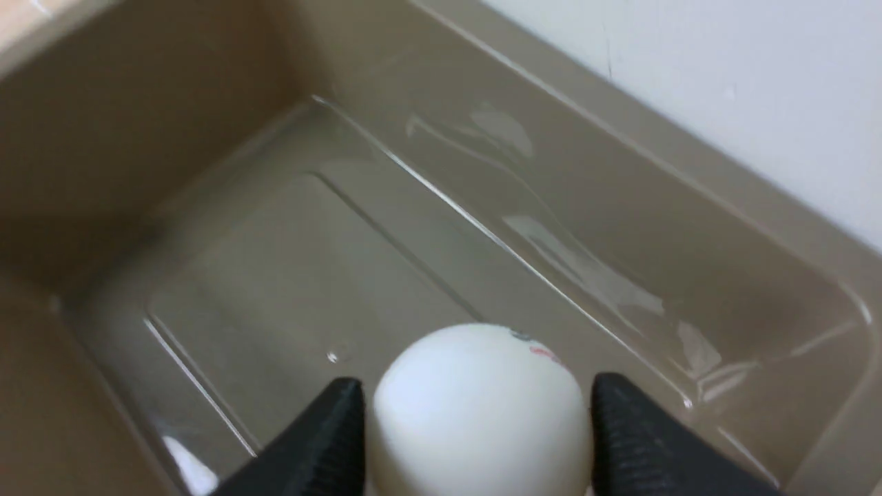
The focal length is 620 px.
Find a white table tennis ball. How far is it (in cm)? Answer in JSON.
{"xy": [479, 432], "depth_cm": 9.5}
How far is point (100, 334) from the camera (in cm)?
27.9
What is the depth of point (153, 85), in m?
0.272
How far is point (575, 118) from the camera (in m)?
0.207
